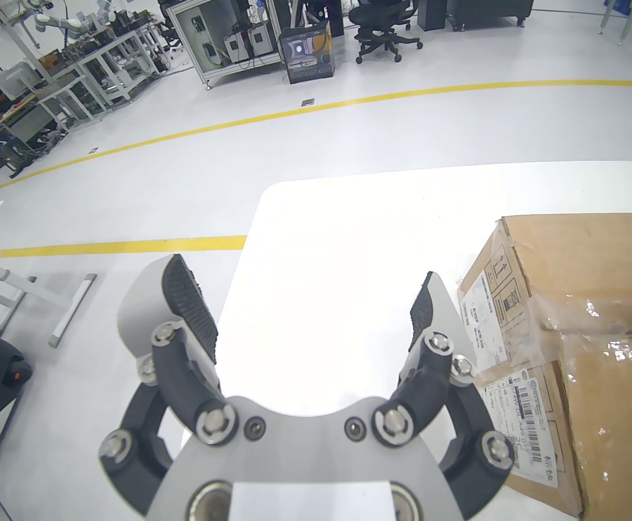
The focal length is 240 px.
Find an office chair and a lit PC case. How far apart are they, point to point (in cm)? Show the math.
Office chair: at (388, 23), depth ~ 223.4 cm
Lit PC case: at (306, 55), depth ~ 226.8 cm
Difference in the image plane ~ 90.5 cm
Depth difference = 226.8 - 223.4 = 3.4 cm
Distance = sqrt(difference in the image plane**2 + depth difference**2) = sqrt(90.5**2 + 3.4**2) = 90.6 cm
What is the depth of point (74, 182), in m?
2.356
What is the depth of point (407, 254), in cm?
41.4
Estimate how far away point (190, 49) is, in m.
2.584
